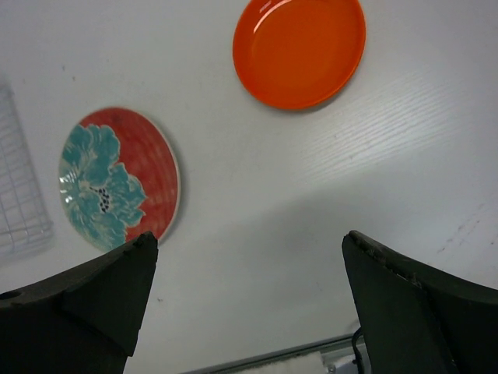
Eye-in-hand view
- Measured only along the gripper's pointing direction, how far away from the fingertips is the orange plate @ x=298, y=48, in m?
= 0.275
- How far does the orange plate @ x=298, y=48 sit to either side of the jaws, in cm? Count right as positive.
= 5.7
